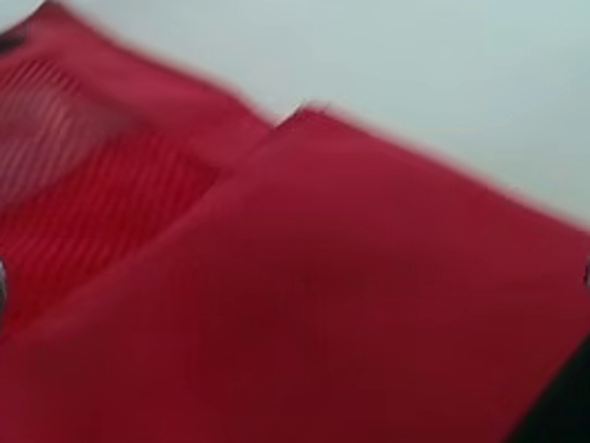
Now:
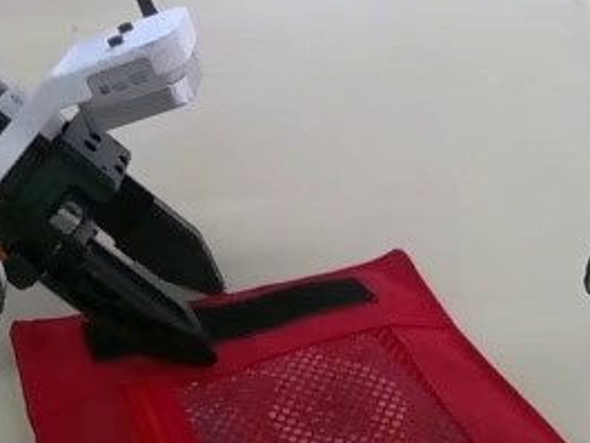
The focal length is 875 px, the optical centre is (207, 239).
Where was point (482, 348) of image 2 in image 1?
[144, 51]
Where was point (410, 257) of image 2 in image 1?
[63, 0]
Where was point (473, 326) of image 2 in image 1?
[133, 37]
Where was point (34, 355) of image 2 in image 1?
out of view
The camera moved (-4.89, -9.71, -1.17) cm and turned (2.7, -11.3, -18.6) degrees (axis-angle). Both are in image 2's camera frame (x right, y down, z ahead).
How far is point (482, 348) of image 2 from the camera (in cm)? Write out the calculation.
Same point in image 1: (144, 51)
Lens distortion: small
With the camera's turn undone = (144, 51) rotated by (-2.7, 11.3, 18.6) degrees = (371, 109)
Disparity in y = 109 - 348 = -239 px
Pixels from centre = 109 - 239 = -130 px
Depth = (focal length * move down - pixels from centre * move ahead) / disparity = (875 * (-9.71) - (-130) * (-1.17)) / (-239) = (-8496.25 - 152.1) / (-239) = -8648.35 / (-239) = 36.2 cm
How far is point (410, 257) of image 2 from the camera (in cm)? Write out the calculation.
Same point in image 1: (63, 0)
Lens distortion: small
With the camera's turn undone = (63, 0) rotated by (-2.7, 11.3, 18.6) degrees = (310, 39)
Disparity in y = 39 - 257 = -218 px
Pixels from centre = 39 - 239 = -200 px
Depth = (focal length * move down - pixels from centre * move ahead) / disparity = (875 * (-9.71) - (-200) * (-1.17)) / (-218) = (-8496.25 - 234) / (-218) = -8730.25 / (-218) = 40.0 cm
